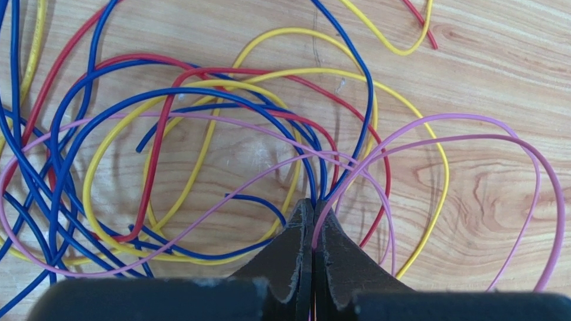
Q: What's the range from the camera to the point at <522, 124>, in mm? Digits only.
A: 200
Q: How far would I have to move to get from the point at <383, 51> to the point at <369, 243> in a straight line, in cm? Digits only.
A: 9
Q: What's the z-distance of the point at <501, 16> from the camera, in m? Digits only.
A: 0.19
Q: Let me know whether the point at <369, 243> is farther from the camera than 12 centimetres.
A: yes
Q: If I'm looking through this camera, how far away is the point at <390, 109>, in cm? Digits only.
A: 17
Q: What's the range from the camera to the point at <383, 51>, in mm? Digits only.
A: 166
